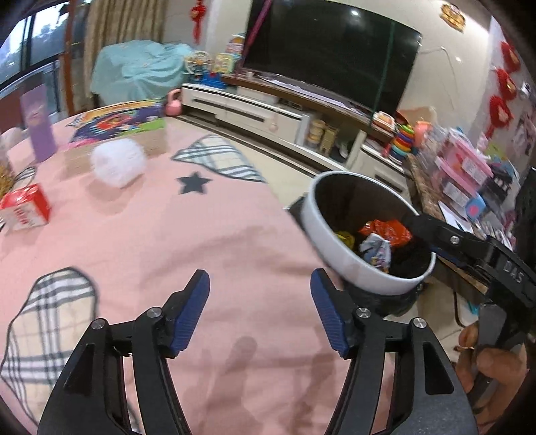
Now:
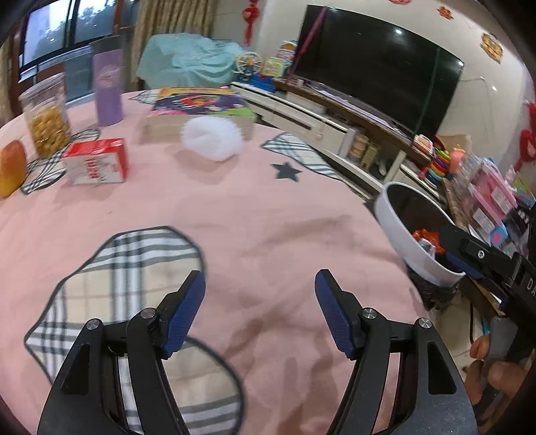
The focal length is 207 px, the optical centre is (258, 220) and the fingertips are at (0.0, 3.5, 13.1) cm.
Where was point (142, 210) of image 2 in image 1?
[56, 252]
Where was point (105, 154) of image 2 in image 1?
[25, 203]
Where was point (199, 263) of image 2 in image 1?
[94, 301]
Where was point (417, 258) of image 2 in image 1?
[351, 268]
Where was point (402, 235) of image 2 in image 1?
[329, 242]
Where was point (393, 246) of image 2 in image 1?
[321, 256]
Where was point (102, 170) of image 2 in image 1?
[29, 216]
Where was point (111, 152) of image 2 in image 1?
[29, 200]
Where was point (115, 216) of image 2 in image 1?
[38, 261]
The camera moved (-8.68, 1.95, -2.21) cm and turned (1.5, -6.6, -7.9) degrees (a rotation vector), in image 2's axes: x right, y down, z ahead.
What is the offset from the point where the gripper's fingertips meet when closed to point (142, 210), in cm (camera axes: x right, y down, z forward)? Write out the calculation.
Match in image 1: (56, 252)
Lens distortion: too large to triangulate
Depth by eye: about 18.7 cm
Right of the camera: about -11.8 cm
Down from the camera: about -1.0 cm
From the fingertips = (right, down, depth) - fingertips = (-11.8, -1.0, 18.7) - (0.0, 3.5, 13.1) = (-11.8, -4.5, 5.6) cm
Between the fingers? no
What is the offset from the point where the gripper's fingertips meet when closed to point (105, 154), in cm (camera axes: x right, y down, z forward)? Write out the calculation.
Match in image 1: (25, 203)
Lens distortion: too large to triangulate
Depth by eye: about 17.5 cm
Right of the camera: about -16.9 cm
Down from the camera: about -7.3 cm
From the fingertips = (right, down, depth) - fingertips = (-16.9, -7.3, 17.5) - (0.0, 3.5, 13.1) = (-16.9, -10.8, 4.4) cm
Between the fingers? no
